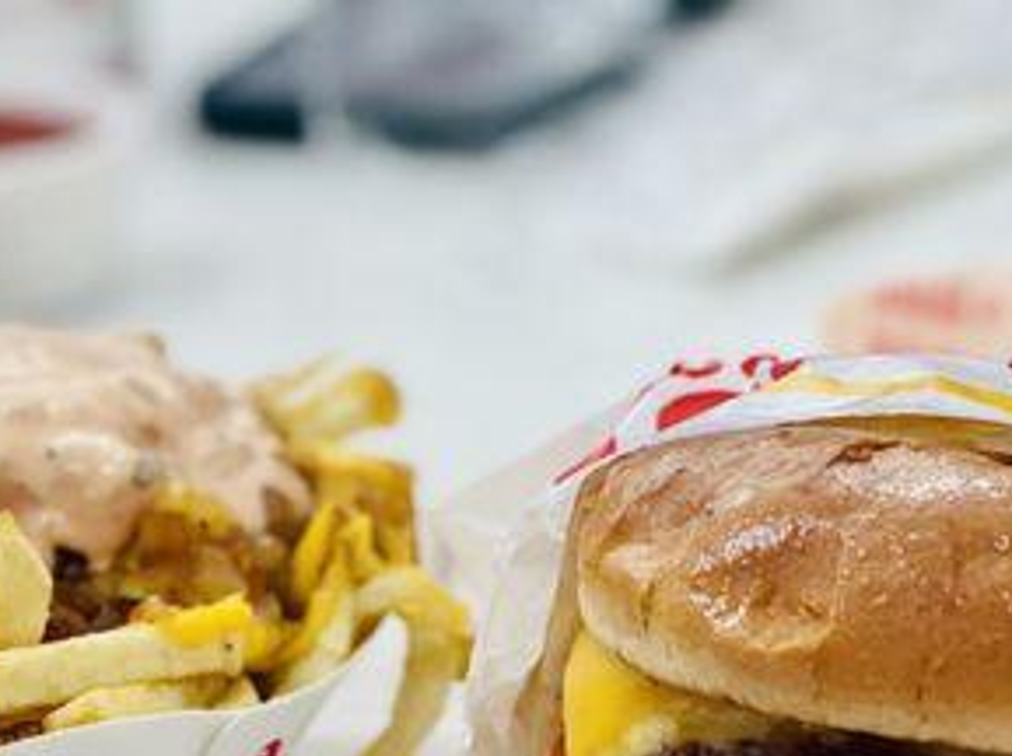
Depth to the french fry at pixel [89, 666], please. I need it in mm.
541
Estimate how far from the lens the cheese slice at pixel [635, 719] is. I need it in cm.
51.7
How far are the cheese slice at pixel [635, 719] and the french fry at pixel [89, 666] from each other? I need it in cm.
8.0
